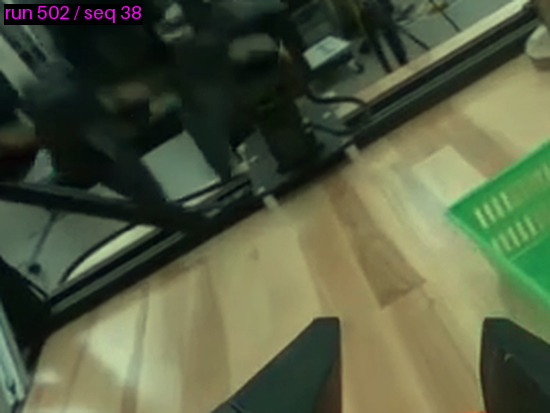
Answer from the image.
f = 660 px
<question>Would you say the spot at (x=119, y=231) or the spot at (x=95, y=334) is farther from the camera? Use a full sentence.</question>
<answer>Between the spot at (x=95, y=334) and the spot at (x=119, y=231), the one that lies farther from the camera is the spot at (x=119, y=231).</answer>
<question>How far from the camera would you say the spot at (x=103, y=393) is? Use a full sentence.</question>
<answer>The spot at (x=103, y=393) has a depth from the camera of 0.614 meters.</answer>
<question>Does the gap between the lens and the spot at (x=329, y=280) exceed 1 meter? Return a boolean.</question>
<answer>false</answer>
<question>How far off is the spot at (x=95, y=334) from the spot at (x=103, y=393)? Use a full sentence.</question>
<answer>Taking depth into account, the spot at (x=103, y=393) and the spot at (x=95, y=334) are 0.125 meters apart.</answer>
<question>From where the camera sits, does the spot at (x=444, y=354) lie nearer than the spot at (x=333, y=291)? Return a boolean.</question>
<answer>true</answer>
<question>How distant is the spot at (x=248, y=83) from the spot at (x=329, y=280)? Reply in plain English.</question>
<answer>Straight-line distance, the spot at (x=329, y=280) to the spot at (x=248, y=83): 0.221 meters.</answer>
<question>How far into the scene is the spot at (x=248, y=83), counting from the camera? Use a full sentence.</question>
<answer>Looking through the camera, the spot at (x=248, y=83) is about 0.397 meters away.</answer>
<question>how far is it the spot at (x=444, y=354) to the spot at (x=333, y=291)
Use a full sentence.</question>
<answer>A straight line from the spot at (x=444, y=354) to the spot at (x=333, y=291) would be 0.146 meters long.</answer>
